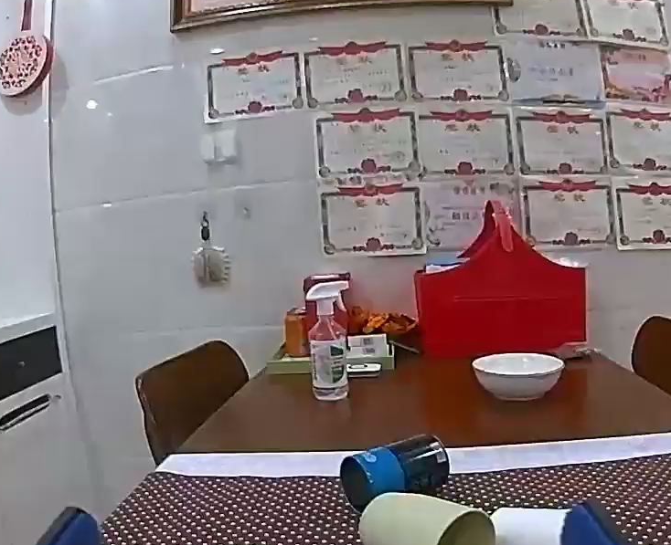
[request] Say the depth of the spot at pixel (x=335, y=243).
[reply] 1.56 meters
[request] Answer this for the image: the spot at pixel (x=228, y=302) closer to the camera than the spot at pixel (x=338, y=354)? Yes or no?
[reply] No
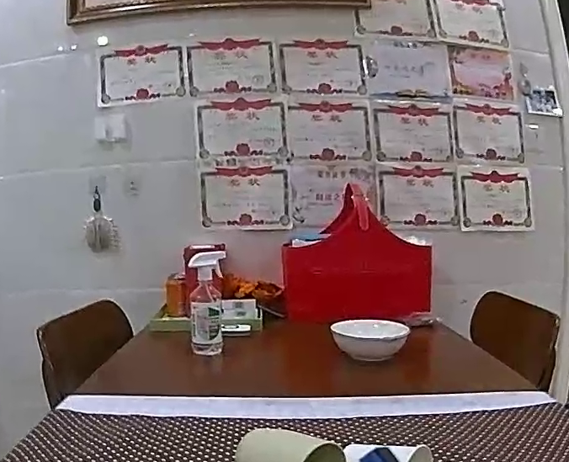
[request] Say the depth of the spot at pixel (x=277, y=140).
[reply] 1.61 meters
